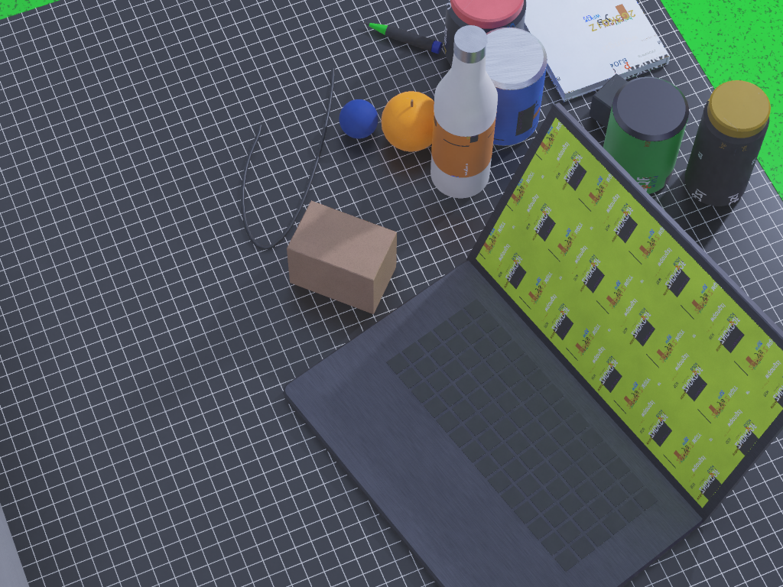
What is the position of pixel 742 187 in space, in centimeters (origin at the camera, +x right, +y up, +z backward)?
(34.8, 10.5, -176.7)

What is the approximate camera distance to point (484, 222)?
1782 mm

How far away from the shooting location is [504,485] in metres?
1.638

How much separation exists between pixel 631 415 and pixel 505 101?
335 millimetres

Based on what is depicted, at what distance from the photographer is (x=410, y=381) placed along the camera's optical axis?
1.686 meters

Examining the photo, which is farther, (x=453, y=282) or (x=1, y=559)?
(x=453, y=282)

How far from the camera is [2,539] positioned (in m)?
1.483

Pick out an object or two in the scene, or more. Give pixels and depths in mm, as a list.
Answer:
- ball (359,118): 1794 mm
- box (342,257): 1681 mm

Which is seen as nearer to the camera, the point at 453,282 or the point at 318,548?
the point at 318,548

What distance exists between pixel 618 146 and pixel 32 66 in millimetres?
618

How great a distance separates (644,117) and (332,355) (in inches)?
14.82

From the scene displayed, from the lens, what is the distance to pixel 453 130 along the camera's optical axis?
5.536ft

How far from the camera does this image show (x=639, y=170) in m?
1.751

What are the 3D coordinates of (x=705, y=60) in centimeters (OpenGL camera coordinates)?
(47.6, 35.3, -270.3)

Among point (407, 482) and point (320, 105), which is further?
point (320, 105)

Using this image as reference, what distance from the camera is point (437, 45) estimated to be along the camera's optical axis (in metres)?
1.865

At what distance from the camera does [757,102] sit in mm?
1681

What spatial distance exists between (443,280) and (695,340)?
28.1cm
